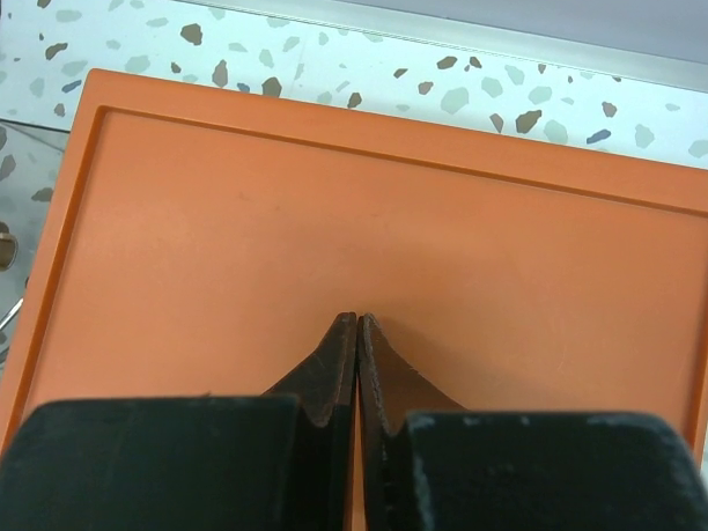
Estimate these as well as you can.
(1) Roughly how much farther back than the surface at (214,243) is the surface at (609,97)? (in inches) Answer in a sentence.
Solution: Seen from the camera, the surface at (609,97) lies further off than the surface at (214,243) by about 5.2in.
(2) Roughly how much farther back than the surface at (337,262) is the surface at (492,19)? (in inches) Answer in a sentence.
Solution: Seen from the camera, the surface at (492,19) lies further off than the surface at (337,262) by about 6.4in.
(3) Roughly how much farther back than the surface at (669,506) is the surface at (574,301)? (in inches) Answer in a sentence.
Solution: Seen from the camera, the surface at (574,301) lies further off than the surface at (669,506) by about 4.5in.
(4) Give me the direct distance from the surface at (574,301) to the surface at (669,506). (in inches) Answer in a sentence.
Solution: The distance of the surface at (574,301) from the surface at (669,506) is about 4.9in.
(5) What is the Euclidean distance between the surface at (326,115) and the surface at (492,19)? (in inches) Answer in a sentence.
Solution: The real-world distance between the surface at (326,115) and the surface at (492,19) is approximately 8.9in.
(6) Tell me the distance from the viewpoint to the surface at (326,115). (in inches) Answer in a sentence.
Solution: The surface at (326,115) lies at roughly 6.2in from the camera.
